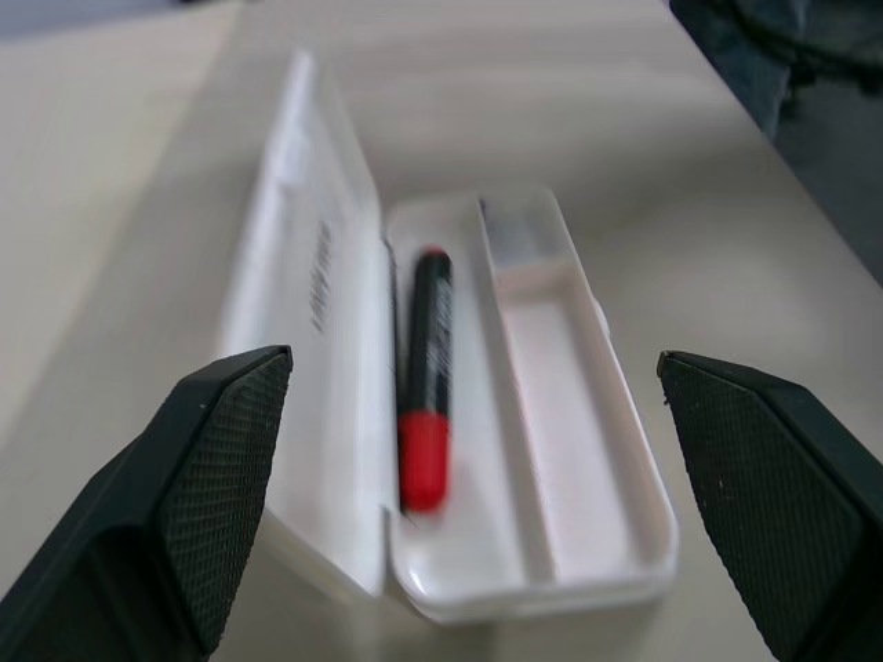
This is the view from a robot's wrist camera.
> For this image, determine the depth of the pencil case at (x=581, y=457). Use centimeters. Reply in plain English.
The depth of the pencil case at (x=581, y=457) is 16.2 cm.
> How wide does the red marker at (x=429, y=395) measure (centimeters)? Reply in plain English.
A gripper closing on the red marker at (x=429, y=395) needs an opening of about 1.5 cm.
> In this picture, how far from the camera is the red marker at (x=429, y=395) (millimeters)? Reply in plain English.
The red marker at (x=429, y=395) lies at roughly 173 mm from the camera.
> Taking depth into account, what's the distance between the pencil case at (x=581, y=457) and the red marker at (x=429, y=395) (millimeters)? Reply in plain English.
Measured point to point, the pencil case at (x=581, y=457) and the red marker at (x=429, y=395) are 50 mm apart.
